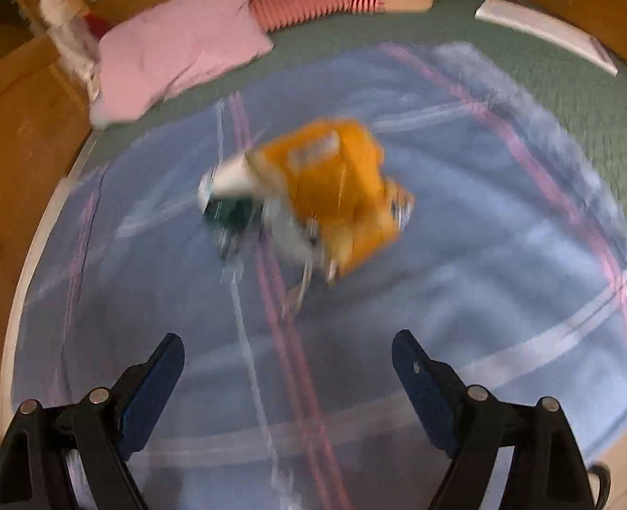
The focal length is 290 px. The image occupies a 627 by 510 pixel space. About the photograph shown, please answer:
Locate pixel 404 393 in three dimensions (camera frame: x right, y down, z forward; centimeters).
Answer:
(6.9, 10.1, 18.8)

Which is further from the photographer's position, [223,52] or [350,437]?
[223,52]

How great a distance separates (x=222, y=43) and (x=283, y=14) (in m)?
0.253

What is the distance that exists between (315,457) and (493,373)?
0.149 metres

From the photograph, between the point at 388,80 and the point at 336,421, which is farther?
the point at 388,80

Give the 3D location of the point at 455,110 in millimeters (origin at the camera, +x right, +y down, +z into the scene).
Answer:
(197, -194, 323)

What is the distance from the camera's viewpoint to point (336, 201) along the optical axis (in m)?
0.209

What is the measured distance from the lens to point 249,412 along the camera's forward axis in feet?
0.667

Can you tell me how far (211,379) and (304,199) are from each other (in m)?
0.170

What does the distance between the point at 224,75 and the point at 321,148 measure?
0.548 metres

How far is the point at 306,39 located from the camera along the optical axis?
0.580m

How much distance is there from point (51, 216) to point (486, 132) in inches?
34.42

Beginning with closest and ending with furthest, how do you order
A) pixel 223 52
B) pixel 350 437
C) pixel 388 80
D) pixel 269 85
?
pixel 350 437 < pixel 388 80 < pixel 269 85 < pixel 223 52

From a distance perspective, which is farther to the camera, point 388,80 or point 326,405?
point 388,80

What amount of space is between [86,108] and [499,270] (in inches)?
45.17

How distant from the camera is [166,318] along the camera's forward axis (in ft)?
0.867

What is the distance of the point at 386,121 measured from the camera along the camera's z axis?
0.336 meters

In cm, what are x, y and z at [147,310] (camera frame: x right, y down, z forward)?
(-18.0, 6.1, 27.5)

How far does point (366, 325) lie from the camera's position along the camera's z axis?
0.725 feet

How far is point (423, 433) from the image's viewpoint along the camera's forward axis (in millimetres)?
169

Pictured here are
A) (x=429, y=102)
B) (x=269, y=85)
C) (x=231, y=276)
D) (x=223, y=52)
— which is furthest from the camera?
(x=223, y=52)

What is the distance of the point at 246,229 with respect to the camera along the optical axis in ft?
0.972

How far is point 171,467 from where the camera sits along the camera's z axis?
184 mm
